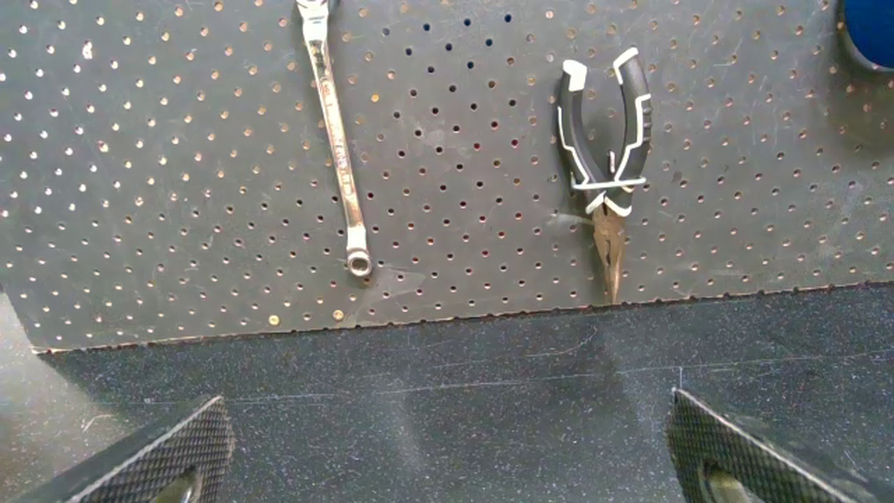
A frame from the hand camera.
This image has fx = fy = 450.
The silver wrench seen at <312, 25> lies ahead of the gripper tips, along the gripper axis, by 22.4 cm.
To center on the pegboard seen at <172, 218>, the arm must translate left.
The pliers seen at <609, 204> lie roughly 23.7 cm from the fingertips.
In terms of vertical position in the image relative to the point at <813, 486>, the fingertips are further up.
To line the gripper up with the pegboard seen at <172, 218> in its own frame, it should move 21.1 cm left and 5.2 cm down.
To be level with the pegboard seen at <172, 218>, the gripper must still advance 22.5 cm.
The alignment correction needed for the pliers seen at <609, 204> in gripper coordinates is 9.8 cm right and 2.9 cm down.
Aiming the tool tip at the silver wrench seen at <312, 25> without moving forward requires 8.9 cm left and 7.5 cm up.
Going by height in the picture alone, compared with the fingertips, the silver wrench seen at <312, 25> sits higher.
